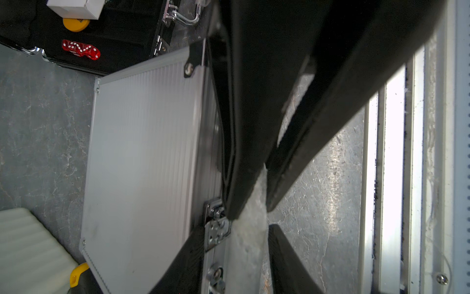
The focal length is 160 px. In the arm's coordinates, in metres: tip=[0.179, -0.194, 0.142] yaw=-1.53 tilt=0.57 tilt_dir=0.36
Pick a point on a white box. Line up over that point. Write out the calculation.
White box: at (82, 9)
Going straight down, the gripper lands at: (256, 188)
Gap right in the picture ≈ -0.249 m
Gap up in the picture ≈ 0.242 m
Picture right, in the arm's axes = (cos(yaw), sin(yaw)) = (cos(-1.53), sin(-1.53)) = (0.041, -0.999)
Picture up, in the arm's axes = (-sin(yaw), cos(yaw)) = (0.999, 0.041)
Move = gap right × picture right + gap up × picture up = -0.249 × (0.041, -0.999) + 0.242 × (0.999, 0.041) = (0.232, 0.259) m
Target = tip + move = (0.179, -0.194) + (0.232, 0.259) = (0.411, 0.065) m
Distance to move = √(0.232² + 0.259²) = 0.348 m
Lined up before moving (within 0.02 m)? 0.348 ≥ 0.02, so no
